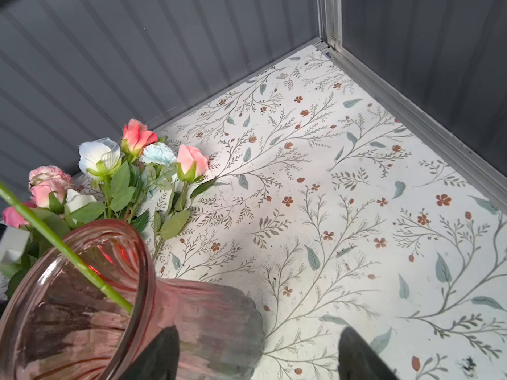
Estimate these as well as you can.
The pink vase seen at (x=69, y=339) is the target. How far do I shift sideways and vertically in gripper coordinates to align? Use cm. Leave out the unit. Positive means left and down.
[+12, +5]
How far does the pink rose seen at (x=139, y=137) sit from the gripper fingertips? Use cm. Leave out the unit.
44
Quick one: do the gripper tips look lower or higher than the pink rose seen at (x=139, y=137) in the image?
lower
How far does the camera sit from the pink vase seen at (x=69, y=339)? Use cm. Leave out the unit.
15
